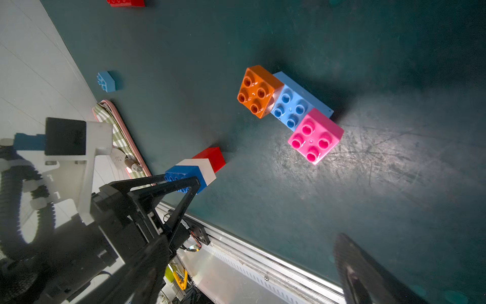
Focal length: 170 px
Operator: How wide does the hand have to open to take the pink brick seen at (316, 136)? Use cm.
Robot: 3.1
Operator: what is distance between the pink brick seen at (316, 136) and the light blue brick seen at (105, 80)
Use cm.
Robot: 50.6
